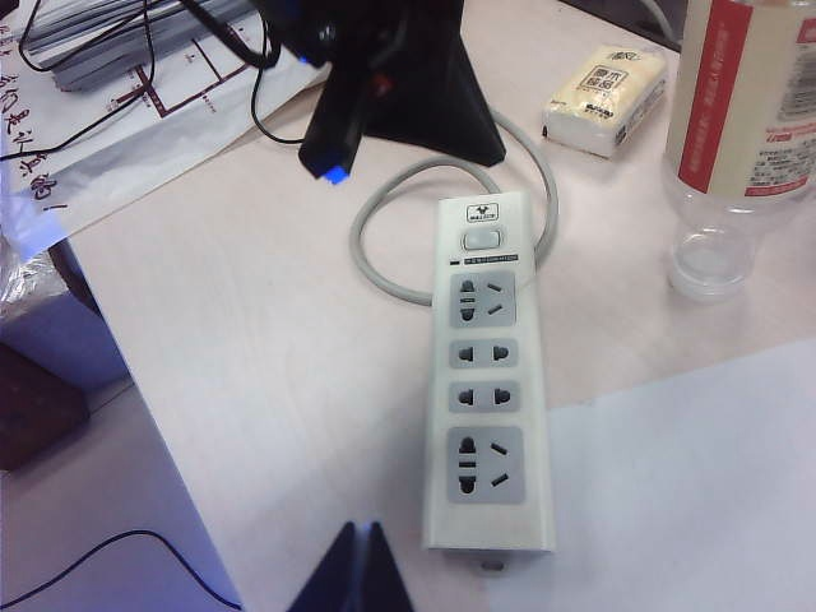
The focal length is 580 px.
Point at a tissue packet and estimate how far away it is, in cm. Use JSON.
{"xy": [606, 83], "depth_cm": 39.1}
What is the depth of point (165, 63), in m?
0.53
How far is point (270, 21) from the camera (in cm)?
22.0
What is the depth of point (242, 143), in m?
0.49
